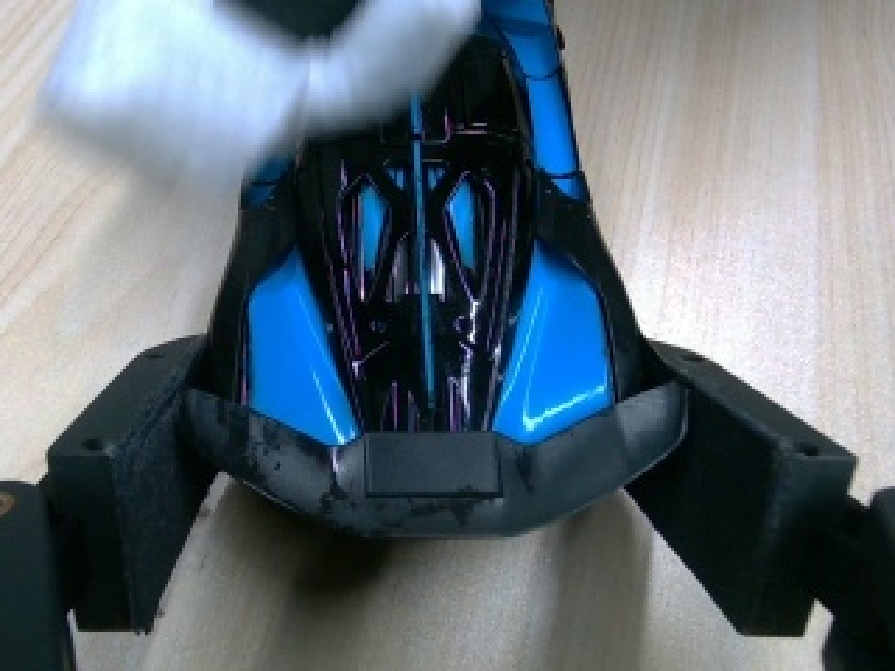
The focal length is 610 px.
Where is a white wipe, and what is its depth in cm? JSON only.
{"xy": [185, 85], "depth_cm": 8.3}
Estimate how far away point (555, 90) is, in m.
0.097
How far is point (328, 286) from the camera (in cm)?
8.4
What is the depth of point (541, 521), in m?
0.067
